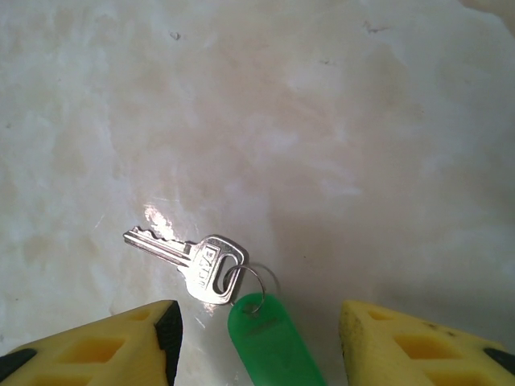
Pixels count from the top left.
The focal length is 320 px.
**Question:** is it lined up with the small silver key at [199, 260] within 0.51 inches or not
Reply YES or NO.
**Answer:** NO

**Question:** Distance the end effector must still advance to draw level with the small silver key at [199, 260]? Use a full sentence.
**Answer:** For the fingertips to be even with the small silver key at [199, 260], the arm must advance 1.2 inches.

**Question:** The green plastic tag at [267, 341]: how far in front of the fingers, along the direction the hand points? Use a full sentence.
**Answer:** The fingertips would draw level with the green plastic tag at [267, 341] after a forward move of 0.3 inches.

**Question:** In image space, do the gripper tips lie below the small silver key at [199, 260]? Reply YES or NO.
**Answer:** YES.

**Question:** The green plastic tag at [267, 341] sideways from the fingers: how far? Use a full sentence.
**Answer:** Seen from the wrist camera, the green plastic tag at [267, 341] is offset from the fingertips by 0.1 inches to the right.

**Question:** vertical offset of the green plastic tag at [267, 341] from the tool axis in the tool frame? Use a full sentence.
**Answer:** The up/down move of the end effector in its own frame that lines it up with the green plastic tag at [267, 341] is 0.8 inches down.

